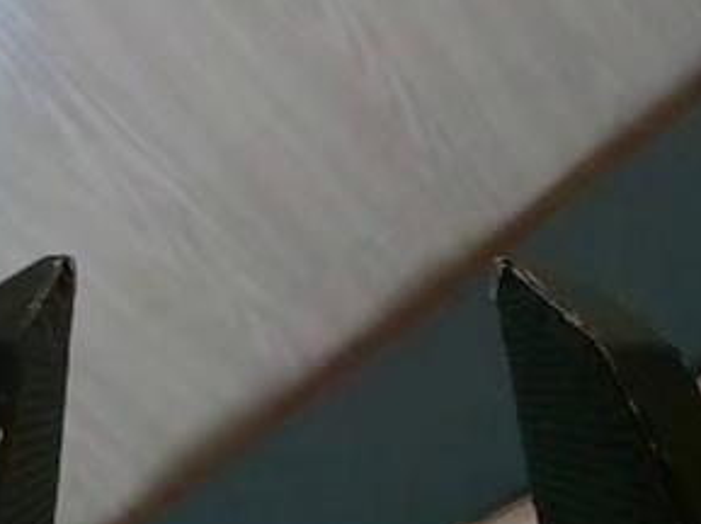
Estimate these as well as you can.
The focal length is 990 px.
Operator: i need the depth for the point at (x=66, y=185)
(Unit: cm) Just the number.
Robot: 51.0
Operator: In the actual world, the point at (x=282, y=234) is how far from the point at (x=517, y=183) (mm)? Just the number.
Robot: 142
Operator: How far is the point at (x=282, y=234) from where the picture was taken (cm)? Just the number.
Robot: 56.0
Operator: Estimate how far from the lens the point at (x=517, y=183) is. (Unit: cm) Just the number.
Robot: 58.9
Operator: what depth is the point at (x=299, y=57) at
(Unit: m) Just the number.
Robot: 0.525
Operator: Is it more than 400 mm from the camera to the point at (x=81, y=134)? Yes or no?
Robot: yes
